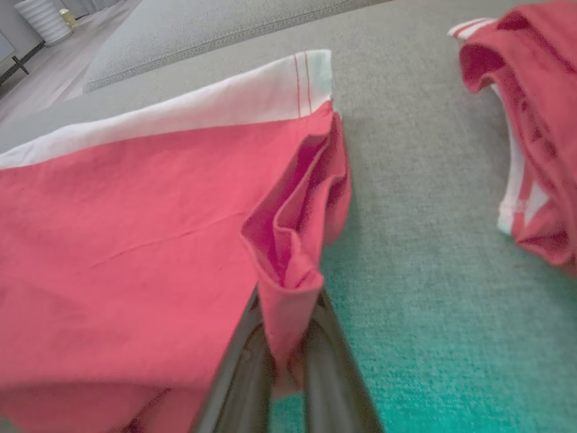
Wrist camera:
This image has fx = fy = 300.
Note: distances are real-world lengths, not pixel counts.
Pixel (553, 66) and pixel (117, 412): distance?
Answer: Around 18.1 cm
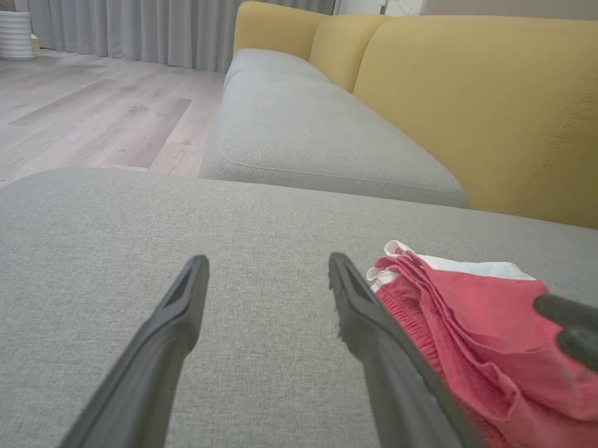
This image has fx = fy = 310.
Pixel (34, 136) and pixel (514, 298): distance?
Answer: Around 169.2 cm
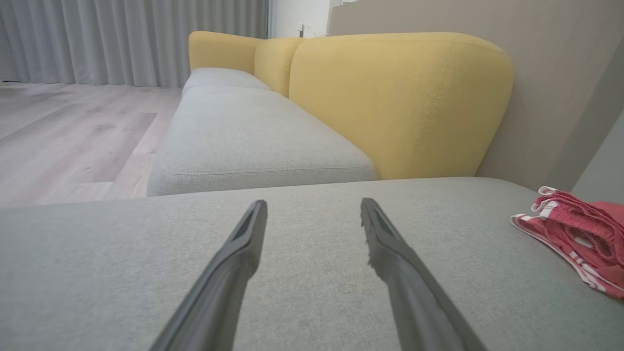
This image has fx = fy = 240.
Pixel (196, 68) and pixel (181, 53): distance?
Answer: Around 91.8 cm
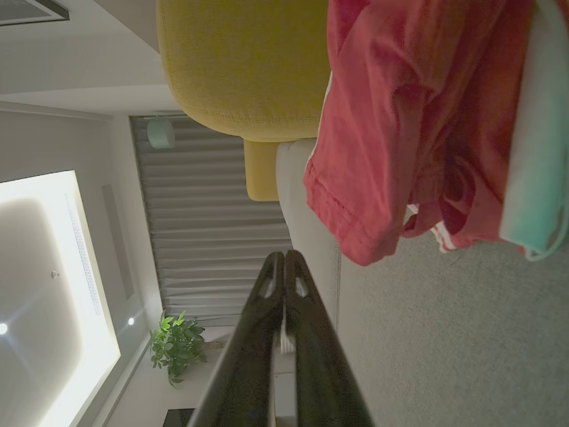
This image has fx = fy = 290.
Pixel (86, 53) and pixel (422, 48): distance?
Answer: Around 216.9 cm
